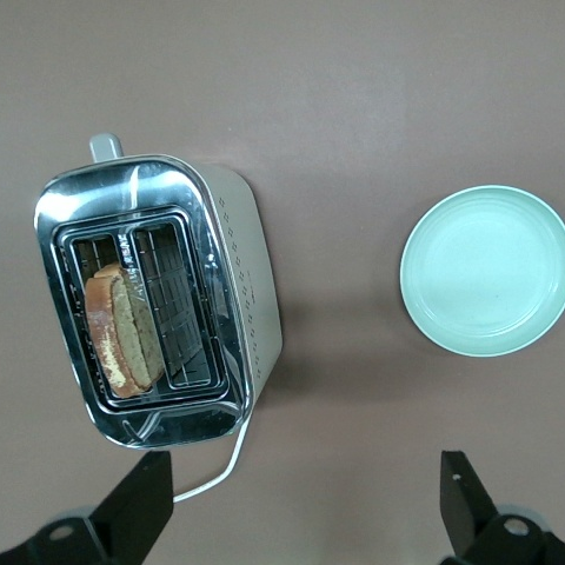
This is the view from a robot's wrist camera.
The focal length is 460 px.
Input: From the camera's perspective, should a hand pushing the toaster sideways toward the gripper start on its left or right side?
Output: Left
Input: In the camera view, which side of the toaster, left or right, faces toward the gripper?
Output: Right
